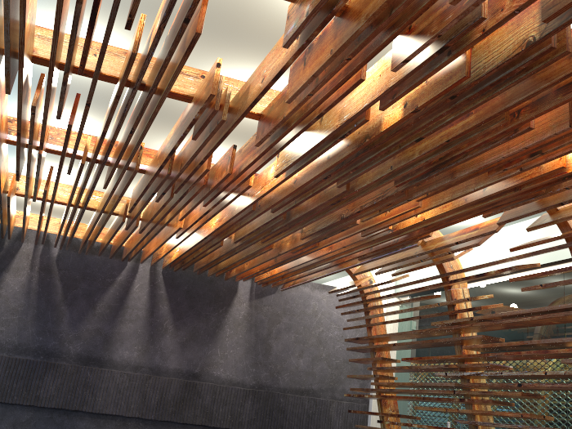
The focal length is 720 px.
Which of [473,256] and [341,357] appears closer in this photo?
[473,256]

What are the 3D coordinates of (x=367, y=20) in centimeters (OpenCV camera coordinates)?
(31, -73, 264)

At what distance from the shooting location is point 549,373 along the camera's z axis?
4913 mm

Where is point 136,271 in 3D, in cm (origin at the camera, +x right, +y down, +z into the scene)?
(-174, 65, 869)

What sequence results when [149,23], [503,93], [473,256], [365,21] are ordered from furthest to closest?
[473,256] → [149,23] → [503,93] → [365,21]

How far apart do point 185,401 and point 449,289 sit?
3.71 metres

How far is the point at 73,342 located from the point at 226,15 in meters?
5.37

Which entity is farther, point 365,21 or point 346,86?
point 346,86

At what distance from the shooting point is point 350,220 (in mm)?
5513

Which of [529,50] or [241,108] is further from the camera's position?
[241,108]

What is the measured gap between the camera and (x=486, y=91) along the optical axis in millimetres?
3166

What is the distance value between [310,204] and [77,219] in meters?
2.77

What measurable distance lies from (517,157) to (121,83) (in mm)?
2118

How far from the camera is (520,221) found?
7234 millimetres

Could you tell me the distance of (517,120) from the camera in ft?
11.1

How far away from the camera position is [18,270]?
827 cm

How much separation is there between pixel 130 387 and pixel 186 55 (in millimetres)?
6015

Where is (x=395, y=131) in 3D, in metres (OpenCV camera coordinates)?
(0.57, -0.43, 3.69)

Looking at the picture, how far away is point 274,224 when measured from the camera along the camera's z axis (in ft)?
19.5

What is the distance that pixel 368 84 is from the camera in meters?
3.44

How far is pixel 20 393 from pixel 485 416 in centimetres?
483

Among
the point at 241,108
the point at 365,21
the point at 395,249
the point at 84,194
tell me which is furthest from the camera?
the point at 84,194

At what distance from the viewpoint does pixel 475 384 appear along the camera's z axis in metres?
5.72
